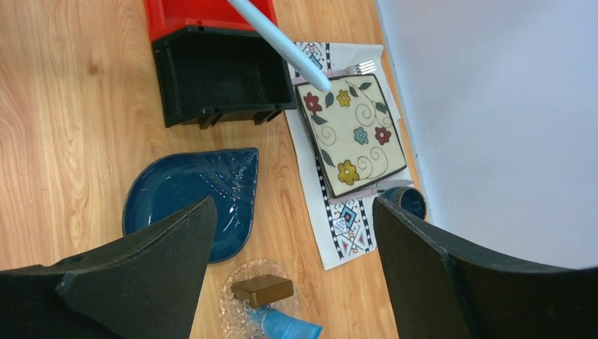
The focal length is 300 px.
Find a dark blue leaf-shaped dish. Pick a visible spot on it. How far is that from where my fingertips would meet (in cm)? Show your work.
Where the fingertips would meet: pixel (283, 204), depth ≈ 14.9 cm
Dark blue leaf-shaped dish: pixel (185, 176), depth ≈ 40.1 cm
Forward = object depth − fingertip depth = 40.1 − 14.9 = 25.2 cm
Right of the fingertips ≈ -14.0 cm
Down from the fingertips ≈ -0.6 cm
Distance = √(forward² + right² + down²) = √(25.2² + (-14.0)² + (-0.6)²) = 28.8 cm
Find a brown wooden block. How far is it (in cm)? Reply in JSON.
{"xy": [266, 289], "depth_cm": 37.1}
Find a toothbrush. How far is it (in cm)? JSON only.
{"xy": [266, 28], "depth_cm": 19.7}
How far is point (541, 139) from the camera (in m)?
0.507
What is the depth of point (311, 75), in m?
0.204
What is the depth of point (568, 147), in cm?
47.9
